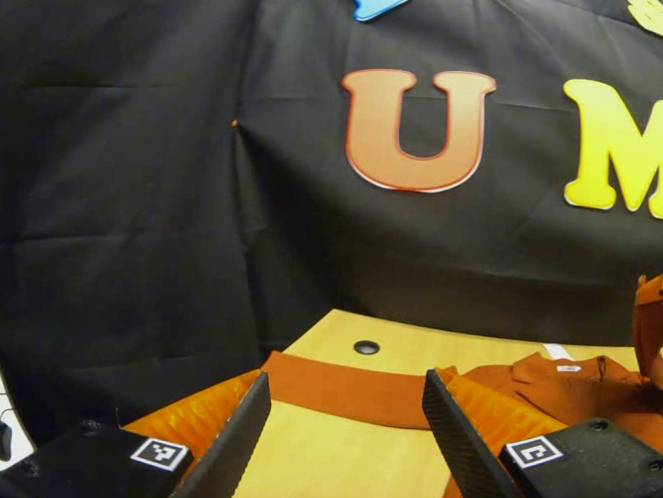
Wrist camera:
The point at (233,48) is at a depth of 604 mm.
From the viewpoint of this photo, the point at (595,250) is 441 mm away.
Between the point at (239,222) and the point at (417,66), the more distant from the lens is the point at (239,222).
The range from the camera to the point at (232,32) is 588 mm.
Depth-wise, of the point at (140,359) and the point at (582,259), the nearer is the point at (582,259).
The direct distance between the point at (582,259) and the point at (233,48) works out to 925 mm.
